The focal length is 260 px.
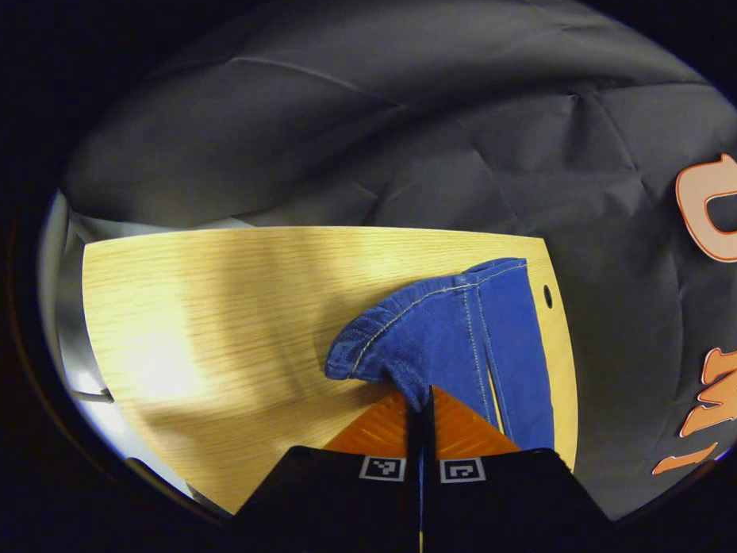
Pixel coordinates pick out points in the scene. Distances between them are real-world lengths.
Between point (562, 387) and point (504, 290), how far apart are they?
0.37m

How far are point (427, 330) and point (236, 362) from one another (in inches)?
5.49

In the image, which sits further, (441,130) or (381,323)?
(441,130)

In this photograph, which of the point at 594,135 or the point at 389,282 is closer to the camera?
the point at 389,282

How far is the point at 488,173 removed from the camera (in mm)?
546

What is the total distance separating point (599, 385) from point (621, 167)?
635mm

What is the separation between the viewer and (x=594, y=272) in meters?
0.42

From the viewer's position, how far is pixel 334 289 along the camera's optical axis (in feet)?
0.55

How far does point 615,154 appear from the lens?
0.29 m

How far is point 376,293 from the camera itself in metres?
0.18

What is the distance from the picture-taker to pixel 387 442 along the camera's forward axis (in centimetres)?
8.2

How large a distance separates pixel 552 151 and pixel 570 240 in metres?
0.26

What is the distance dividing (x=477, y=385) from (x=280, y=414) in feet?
0.60

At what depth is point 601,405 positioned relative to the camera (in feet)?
1.23

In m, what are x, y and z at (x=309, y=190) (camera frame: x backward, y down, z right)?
(-0.718, -0.290, -0.190)

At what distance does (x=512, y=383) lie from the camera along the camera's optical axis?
0.24 m

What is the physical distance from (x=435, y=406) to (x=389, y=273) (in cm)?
11.8

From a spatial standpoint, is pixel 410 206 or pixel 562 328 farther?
pixel 410 206

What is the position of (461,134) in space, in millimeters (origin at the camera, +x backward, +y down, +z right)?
(-495, -395, 203)

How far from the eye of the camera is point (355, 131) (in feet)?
1.50

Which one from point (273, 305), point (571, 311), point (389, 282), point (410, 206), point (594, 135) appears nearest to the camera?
point (273, 305)

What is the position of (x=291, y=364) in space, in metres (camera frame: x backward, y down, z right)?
(-0.133, 0.056, -0.046)

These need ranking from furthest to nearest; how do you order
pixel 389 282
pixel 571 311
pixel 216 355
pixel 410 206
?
pixel 410 206 → pixel 571 311 → pixel 389 282 → pixel 216 355
